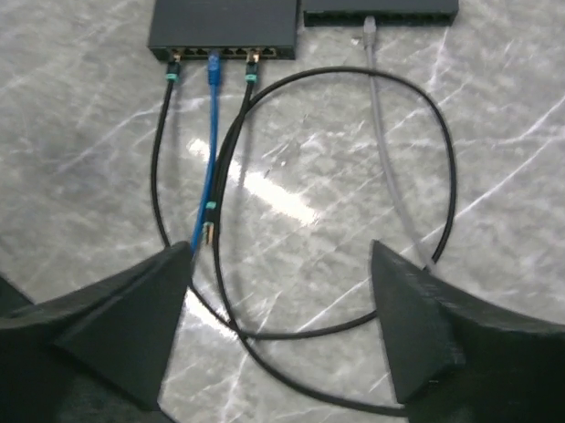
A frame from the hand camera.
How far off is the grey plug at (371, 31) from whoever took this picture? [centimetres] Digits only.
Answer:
36.8
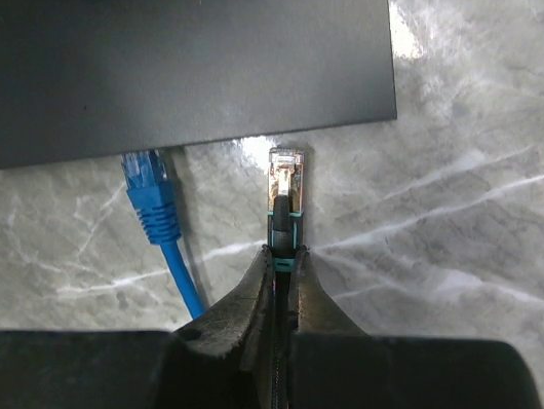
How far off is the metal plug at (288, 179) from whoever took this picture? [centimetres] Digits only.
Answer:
13.8
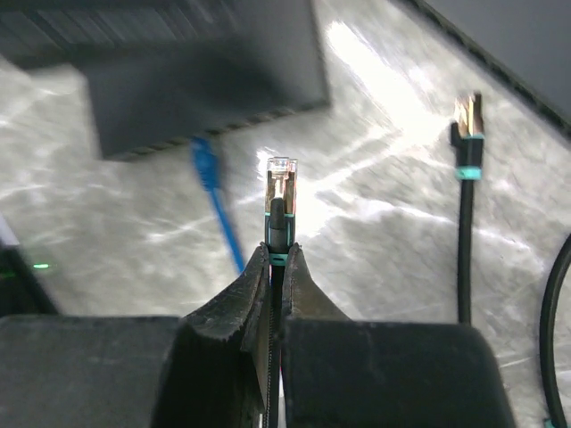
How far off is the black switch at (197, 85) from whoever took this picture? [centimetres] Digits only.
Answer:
20.7
